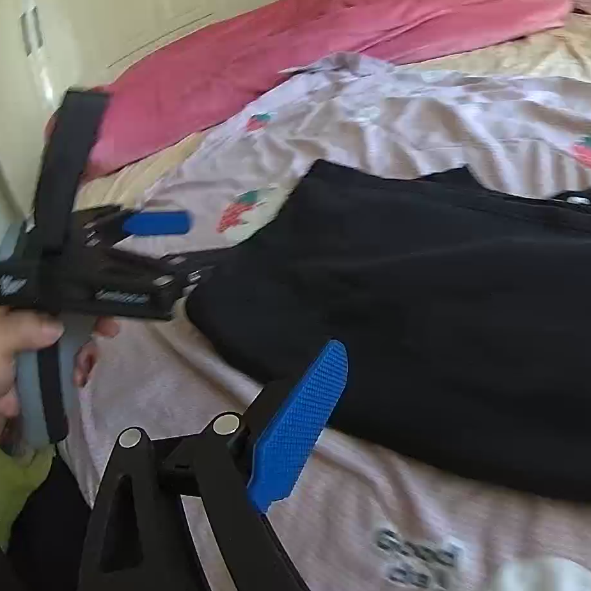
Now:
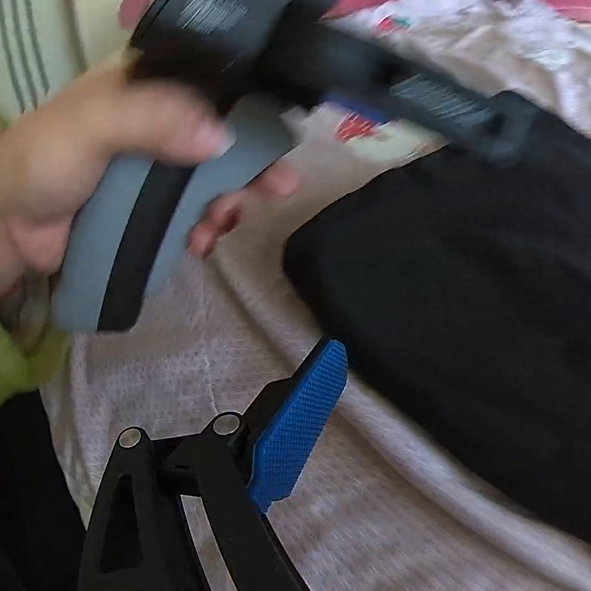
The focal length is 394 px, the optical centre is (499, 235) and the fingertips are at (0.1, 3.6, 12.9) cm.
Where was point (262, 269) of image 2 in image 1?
[179, 324]
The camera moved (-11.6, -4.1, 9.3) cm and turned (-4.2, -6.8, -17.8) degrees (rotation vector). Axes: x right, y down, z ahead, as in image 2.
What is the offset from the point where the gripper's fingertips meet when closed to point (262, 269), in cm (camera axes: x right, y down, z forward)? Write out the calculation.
In image 1: (179, 324)
Lens distortion: too large to triangulate
Depth by eye ≈ 18.0 cm
Right of the camera ≈ -12.5 cm
Down from the camera ≈ 1.8 cm
Offset = (right, down, depth) − fingertips = (-12.5, 1.8, 18.0) − (0.1, 3.6, 12.9) = (-12.6, -1.8, 5.1) cm
Between the fingers? no
